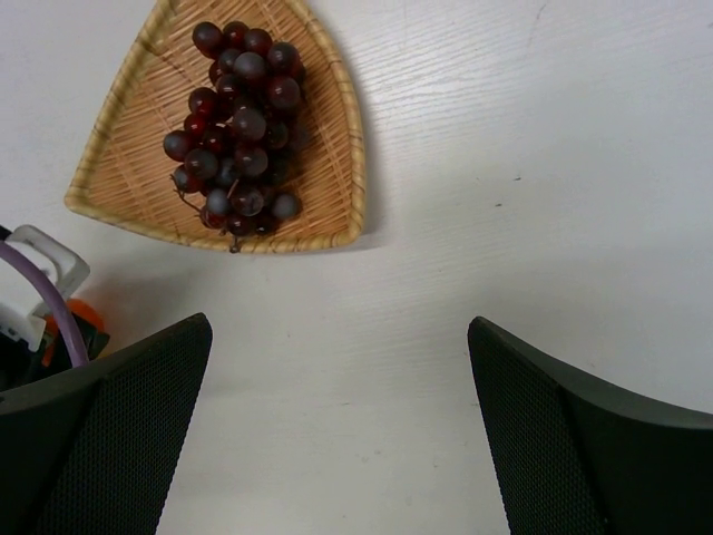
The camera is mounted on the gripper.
gripper to the basket at pixel column 111, row 117: go left or go right?
[A] left
[B] right
Answer: A
The basket at pixel column 111, row 117 — depth?
[A] 0.233 m
[B] 0.330 m
Answer: B
